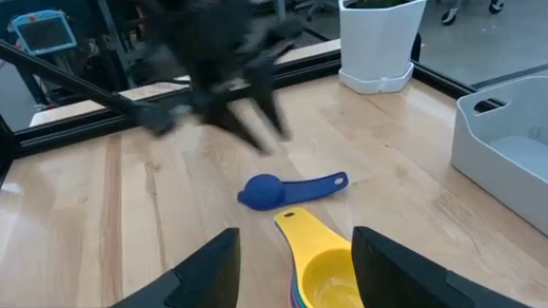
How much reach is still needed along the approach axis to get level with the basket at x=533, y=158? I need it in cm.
29.9 cm

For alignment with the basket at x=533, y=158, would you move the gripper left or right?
right

